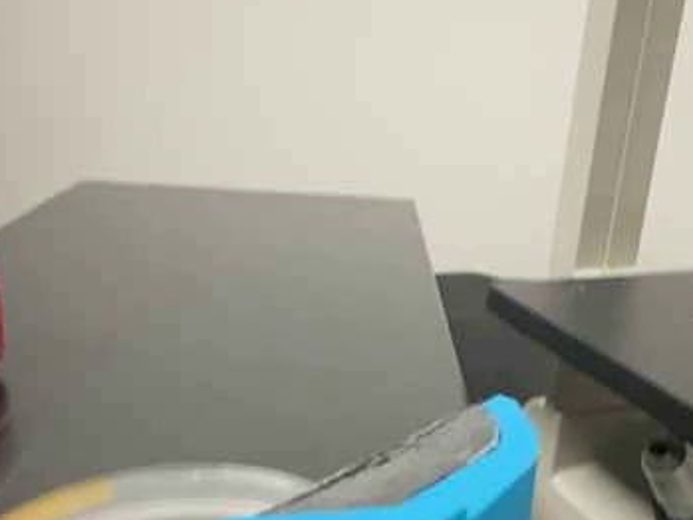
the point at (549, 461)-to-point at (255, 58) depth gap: 67.6 cm
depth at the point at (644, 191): 43.0 cm
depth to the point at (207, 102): 108.4 cm
